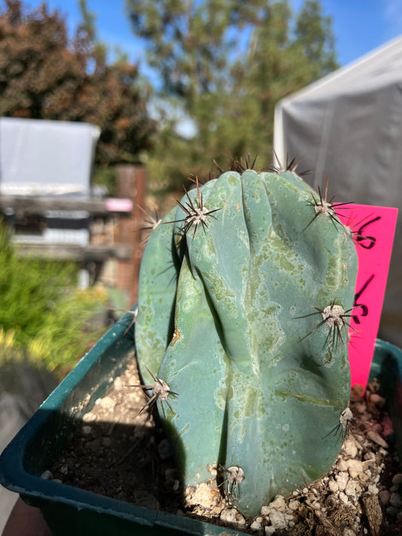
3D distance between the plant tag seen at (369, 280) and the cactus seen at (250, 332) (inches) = 2.3
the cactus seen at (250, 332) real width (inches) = 2.5
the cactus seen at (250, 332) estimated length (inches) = 4.0
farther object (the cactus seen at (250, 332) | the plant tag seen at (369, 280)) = plant tag
